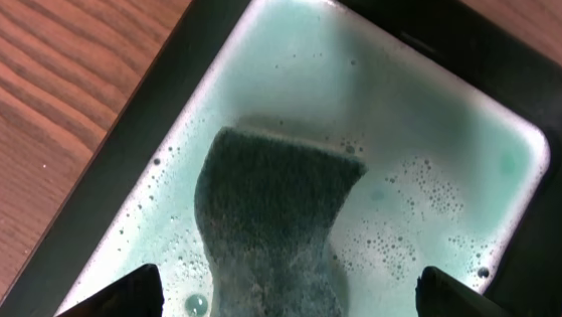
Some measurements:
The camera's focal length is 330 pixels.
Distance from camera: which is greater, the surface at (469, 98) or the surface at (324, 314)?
The surface at (469, 98)
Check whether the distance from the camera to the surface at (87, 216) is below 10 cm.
No
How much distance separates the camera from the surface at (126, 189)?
Around 15.6 cm
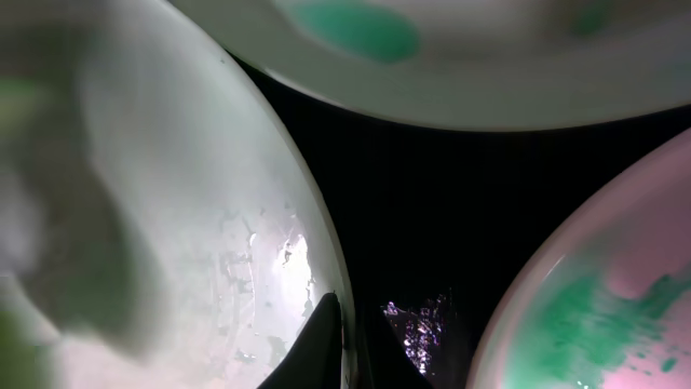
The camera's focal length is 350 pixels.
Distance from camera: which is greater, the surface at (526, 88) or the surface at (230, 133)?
The surface at (230, 133)
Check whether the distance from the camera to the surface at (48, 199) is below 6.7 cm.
No
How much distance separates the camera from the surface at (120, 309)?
Around 12.3 cm
